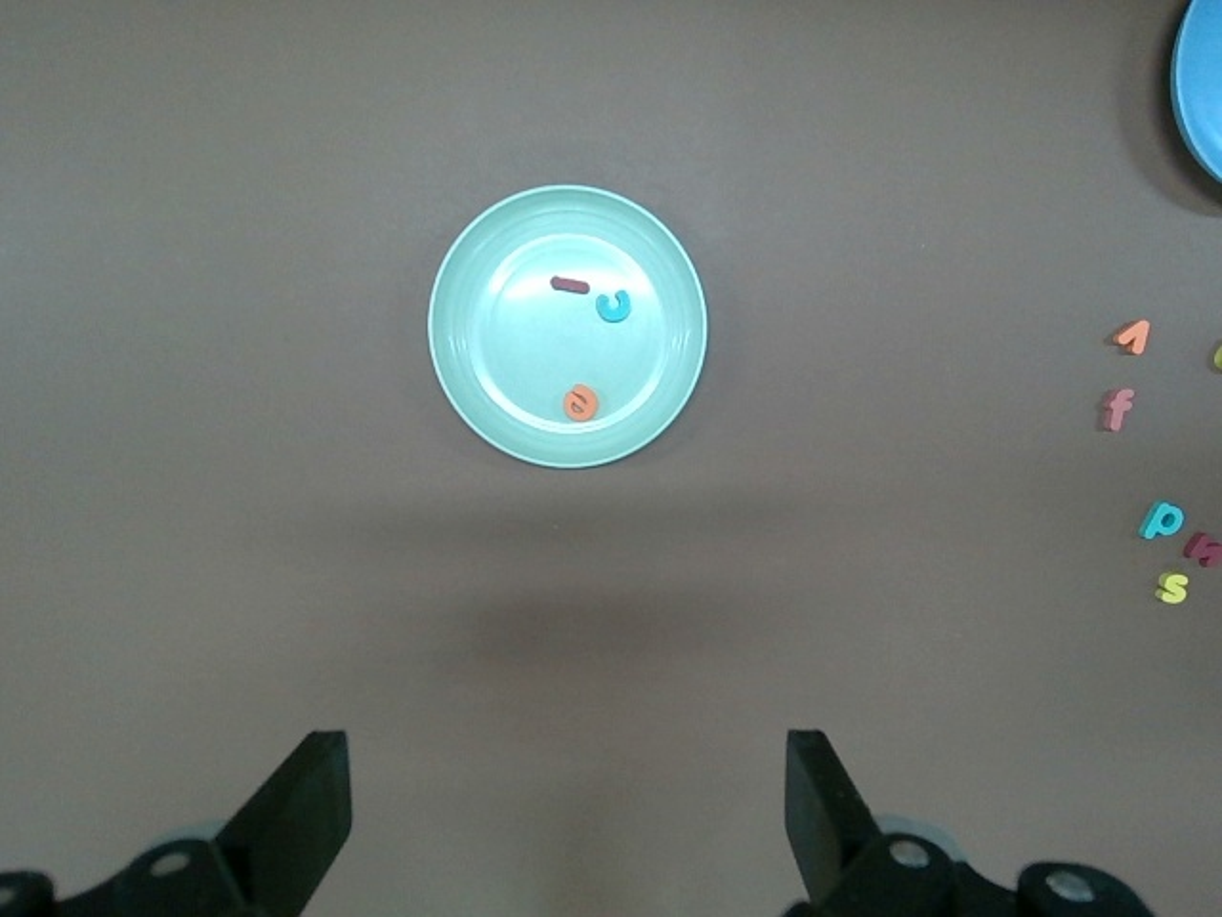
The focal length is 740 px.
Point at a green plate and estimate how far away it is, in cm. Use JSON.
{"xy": [516, 335], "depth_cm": 54.2}
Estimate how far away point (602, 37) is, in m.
0.517
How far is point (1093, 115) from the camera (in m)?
0.538
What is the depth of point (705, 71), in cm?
52.3
